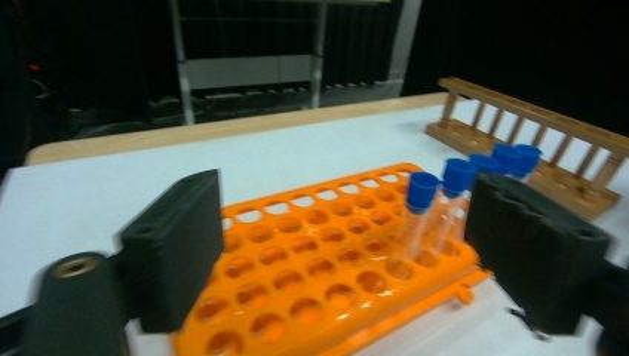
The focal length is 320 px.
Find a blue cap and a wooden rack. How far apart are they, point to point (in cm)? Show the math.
Blue cap: at (425, 181), depth ≈ 18.4 cm
Wooden rack: at (583, 195), depth ≈ 35.7 cm
Gap across the image ≈ 23.9 cm
Depth gap = 35.7 - 18.4 = 17.3 cm
Total distance = √(gap across the image² + depth gap²) = √(23.9² + 17.3²) = 29.5 cm
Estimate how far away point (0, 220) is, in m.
0.279
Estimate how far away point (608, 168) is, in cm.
33.2
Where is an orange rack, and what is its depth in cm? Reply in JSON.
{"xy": [304, 295], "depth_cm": 18.2}
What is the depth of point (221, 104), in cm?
210.9
